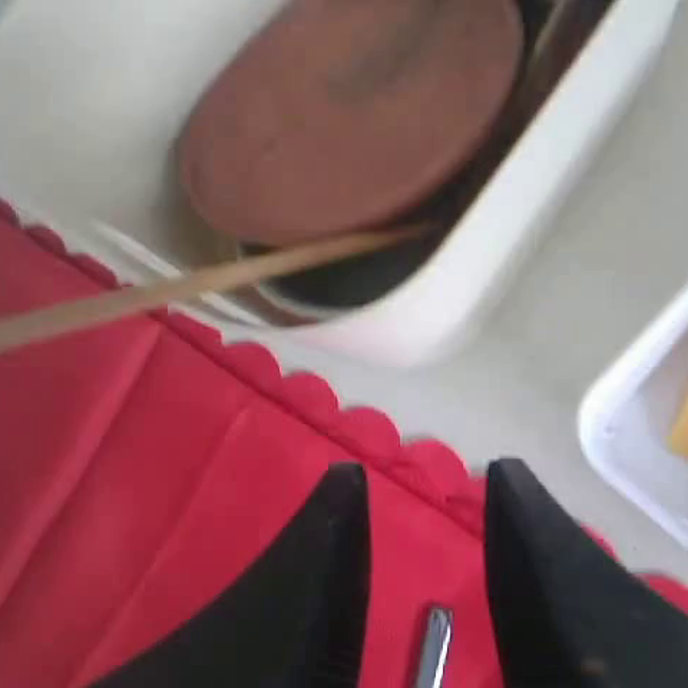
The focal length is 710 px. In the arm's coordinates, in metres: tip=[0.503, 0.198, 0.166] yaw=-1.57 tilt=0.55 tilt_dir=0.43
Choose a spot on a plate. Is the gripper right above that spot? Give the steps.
Plate: at (350, 108)
Spot straight below the gripper: (519, 456)
Error right in the image ≈ -0.060 m
Error up in the image ≈ 0.134 m
Image right, in the arm's axes = (cos(yaw), sin(yaw)) = (cos(-1.57), sin(-1.57)) = (0.001, -1.000)
Image up, in the arm's axes = (-sin(yaw), cos(yaw)) = (1.000, 0.001)
Move = error right × image right + error up × image up = -0.060 × (0.001, -1.000) + 0.134 × (1.000, 0.001) = (0.134, 0.060) m
New position = tip + move = (0.503, 0.198) + (0.134, 0.060) = (0.637, 0.258) m
Length of the move = √(0.134² + 0.060²) = 0.147 m
Lined up (within 0.02 m)? 0.147 ≥ 0.02, so no
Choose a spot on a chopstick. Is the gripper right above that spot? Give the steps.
Chopstick: at (178, 294)
Spot straight below the gripper: (519, 456)
Error right in the image ≈ -0.079 m
Error up in the image ≈ 0.048 m
Image right, in the arm's axes = (cos(yaw), sin(yaw)) = (cos(-1.57), sin(-1.57)) = (0.001, -1.000)
Image up, in the arm's axes = (-sin(yaw), cos(yaw)) = (1.000, 0.001)
Move = error right × image right + error up × image up = -0.079 × (0.001, -1.000) + 0.048 × (1.000, 0.001) = (0.048, 0.079) m
New position = tip + move = (0.503, 0.198) + (0.048, 0.079) = (0.551, 0.277) m
Length of the move = √(0.048² + 0.079²) = 0.092 m
Lined up (within 0.02 m)? 0.092 ≥ 0.02, so no
